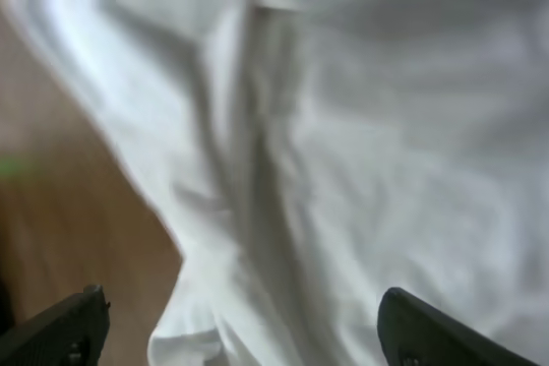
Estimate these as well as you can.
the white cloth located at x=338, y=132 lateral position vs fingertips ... 43 millimeters right.
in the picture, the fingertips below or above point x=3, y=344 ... Above.
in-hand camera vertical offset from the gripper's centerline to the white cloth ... 29 millimeters up.
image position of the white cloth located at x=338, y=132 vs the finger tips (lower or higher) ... Higher.
